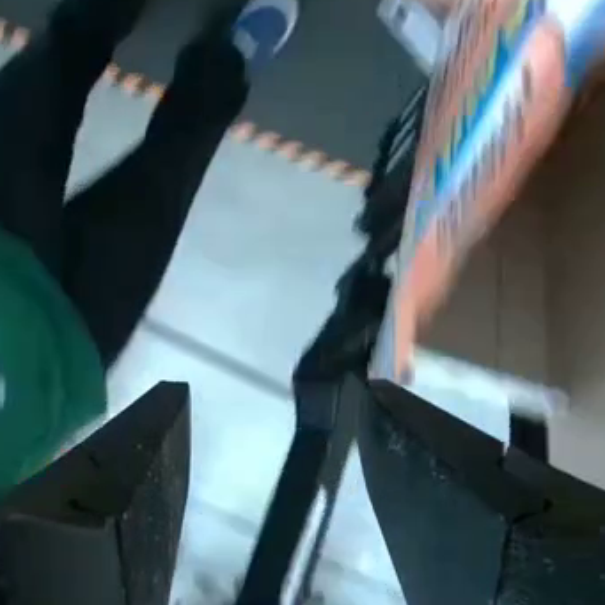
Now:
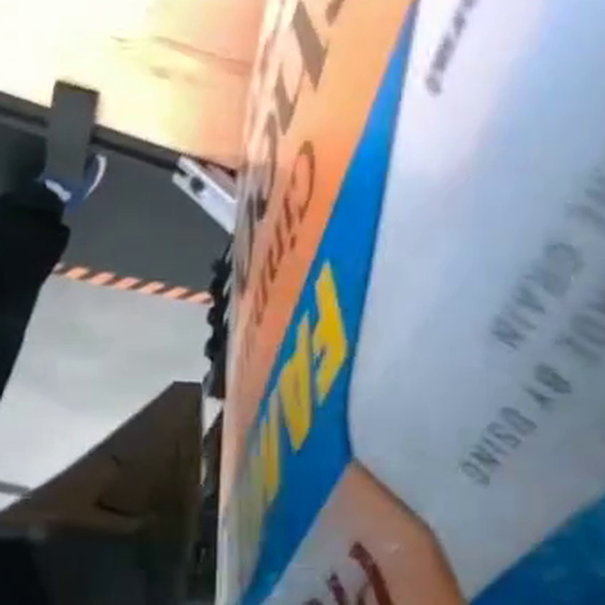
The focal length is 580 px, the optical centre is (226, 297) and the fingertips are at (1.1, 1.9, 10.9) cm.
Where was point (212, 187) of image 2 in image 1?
[419, 11]
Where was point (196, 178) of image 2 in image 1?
[402, 5]
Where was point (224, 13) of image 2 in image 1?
out of view
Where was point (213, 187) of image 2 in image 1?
[421, 11]
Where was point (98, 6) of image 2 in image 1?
out of view
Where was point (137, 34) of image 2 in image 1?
out of view
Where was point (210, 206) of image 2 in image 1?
[411, 36]
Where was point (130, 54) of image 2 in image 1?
out of view
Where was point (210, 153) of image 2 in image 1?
out of view
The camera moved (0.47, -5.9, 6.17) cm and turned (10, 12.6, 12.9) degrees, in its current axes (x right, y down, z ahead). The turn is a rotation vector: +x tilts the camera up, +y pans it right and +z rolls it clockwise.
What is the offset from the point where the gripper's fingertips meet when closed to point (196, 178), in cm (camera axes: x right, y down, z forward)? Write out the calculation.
Match in image 1: (402, 5)
Lens distortion: small
Corrected for the turn = (402, 5) rotated by (-10, -12.6, -12.9) degrees = (211, 114)
Shift in y = 114 − 178 = -64 px
Pixels from centre = 114 − 297 = -183 px
Depth = (focal length × move down − pixels from centre × move ahead) / shift = (580 × (-5.9) − (-183) × 6.17) / (-64) = (-3422 − (-1129.11)) / (-64) = -2292.89 / (-64) = 35.8 cm
Right of the camera = (x − centre x) × depth / focal length = (196 − 226) × 35.8 / 580 = -1.9 cm
Down from the camera = (y − centre y) × depth / focal length = (178 − 297) × 35.8 / 580 = -7.3 cm
From the fingertips = (right, down, depth) − fingertips = (-1.9, -7.3, 35.8) − (1.1, 1.9, 10.9) = (-3.0, -9.2, 24.9) cm
Between the fingers? no
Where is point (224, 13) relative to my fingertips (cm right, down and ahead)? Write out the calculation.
Match in image 1: out of view, so can't triangulate
Estimated depth ≈ 30.5 cm
Right of the camera = (x − centre x) × depth / focal length = (224 − 226) × 30.5 / 580 = -0.1 cm
Down from the camera = (y − centre y) × depth / focal length = (13 − 297) × 30.5 / 580 = -14.9 cm
From the fingertips = (right, down, depth) − fingertips = (-0.1, -14.9, 30.5) − (1.1, 1.9, 10.9) = (-1.2, -16.8, 19.6) cm
Between the fingers? no
